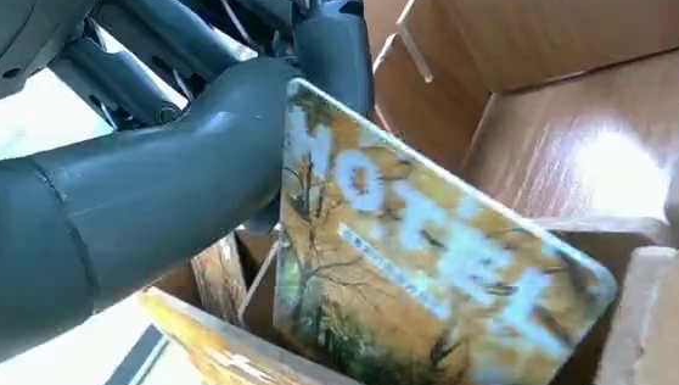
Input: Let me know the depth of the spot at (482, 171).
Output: about 166 mm
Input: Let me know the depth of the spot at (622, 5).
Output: about 141 mm
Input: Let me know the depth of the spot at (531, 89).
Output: about 173 mm
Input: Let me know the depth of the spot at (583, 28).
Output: about 151 mm
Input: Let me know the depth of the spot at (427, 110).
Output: about 164 mm
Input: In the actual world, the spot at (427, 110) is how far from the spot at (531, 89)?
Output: about 37 mm
